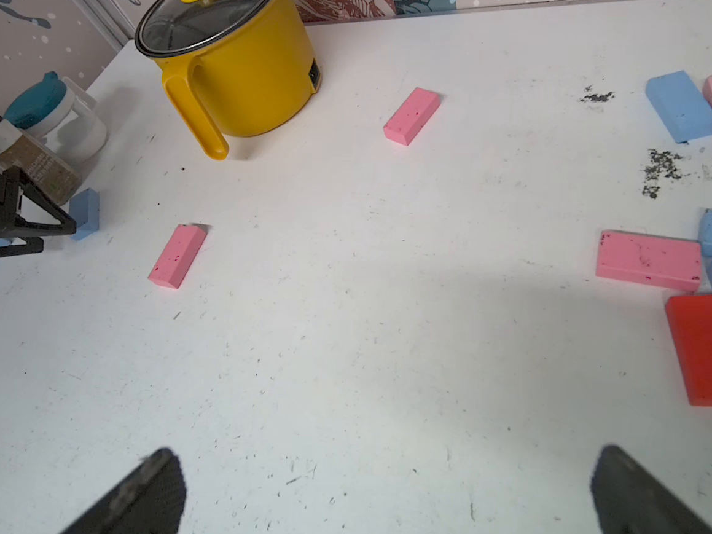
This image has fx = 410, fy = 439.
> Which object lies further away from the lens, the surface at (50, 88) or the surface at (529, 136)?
the surface at (50, 88)
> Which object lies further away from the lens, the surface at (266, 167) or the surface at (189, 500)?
the surface at (266, 167)
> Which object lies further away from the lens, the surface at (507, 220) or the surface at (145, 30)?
the surface at (145, 30)
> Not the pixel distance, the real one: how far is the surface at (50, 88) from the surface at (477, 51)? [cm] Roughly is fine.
54 cm
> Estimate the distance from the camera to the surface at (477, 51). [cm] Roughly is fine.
44 cm
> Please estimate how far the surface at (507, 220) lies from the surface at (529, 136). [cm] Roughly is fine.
9 cm
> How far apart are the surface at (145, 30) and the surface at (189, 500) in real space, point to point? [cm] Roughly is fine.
42 cm
